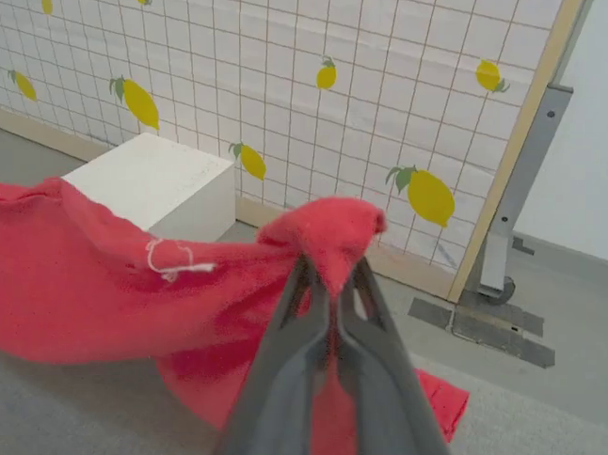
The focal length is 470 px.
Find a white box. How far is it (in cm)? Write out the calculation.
Position in the image: (154, 180)
Endpoints: (89, 161), (234, 212)
Size in pixels = sqrt((234 - 89)**2 + (212 - 161)**2) = 154 px
Physical size ~ 28.0 cm
Depth = focal length * physical size / size in pixels = 470 * 28.0 / 154 = 85.5 cm
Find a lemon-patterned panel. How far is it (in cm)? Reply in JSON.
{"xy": [278, 19], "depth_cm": 69.9}
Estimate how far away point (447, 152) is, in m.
0.697
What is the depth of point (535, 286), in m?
0.874
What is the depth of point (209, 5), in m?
0.735
